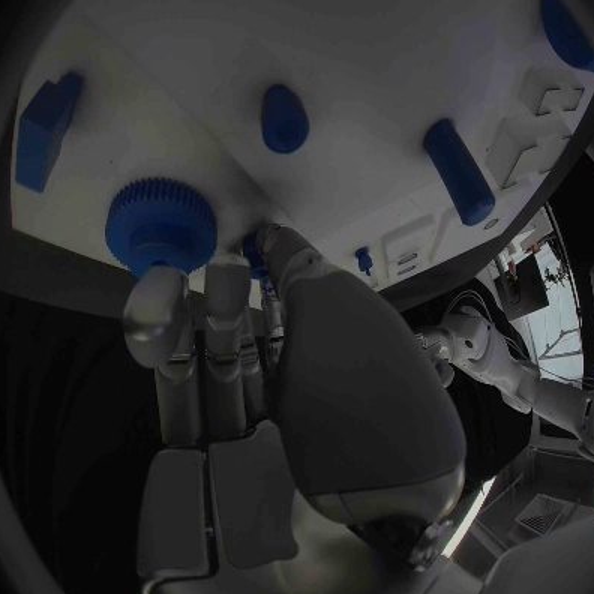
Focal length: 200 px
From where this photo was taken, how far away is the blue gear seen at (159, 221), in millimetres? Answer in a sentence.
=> The distance from the camera to the blue gear seen at (159, 221) is 78 mm.
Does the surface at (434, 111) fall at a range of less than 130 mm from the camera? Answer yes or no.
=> yes
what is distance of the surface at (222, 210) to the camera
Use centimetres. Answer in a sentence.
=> In this image, the depth of the surface at (222, 210) is roughly 10.3 cm.
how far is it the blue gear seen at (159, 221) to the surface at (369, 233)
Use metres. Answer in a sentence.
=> A straight line from the blue gear seen at (159, 221) to the surface at (369, 233) would be 0.151 m long.
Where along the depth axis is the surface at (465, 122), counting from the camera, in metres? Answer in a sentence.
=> The camera sees the surface at (465, 122) at a depth of 0.059 m.
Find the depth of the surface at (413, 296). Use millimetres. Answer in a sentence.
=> The depth of the surface at (413, 296) is 480 mm.
